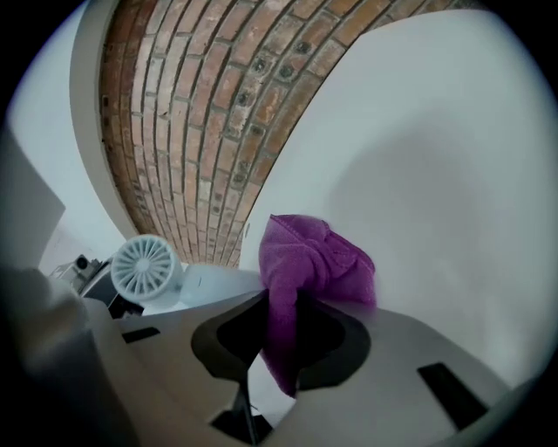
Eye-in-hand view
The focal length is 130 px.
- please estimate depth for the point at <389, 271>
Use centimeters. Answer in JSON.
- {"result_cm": 7.5}
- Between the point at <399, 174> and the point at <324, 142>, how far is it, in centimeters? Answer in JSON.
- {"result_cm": 13.5}
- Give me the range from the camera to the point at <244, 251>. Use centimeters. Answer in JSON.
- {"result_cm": 49.8}
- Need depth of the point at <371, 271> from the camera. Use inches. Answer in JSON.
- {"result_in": 3.9}
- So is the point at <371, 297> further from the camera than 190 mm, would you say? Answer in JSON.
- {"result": false}
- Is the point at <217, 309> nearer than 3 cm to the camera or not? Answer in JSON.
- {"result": false}
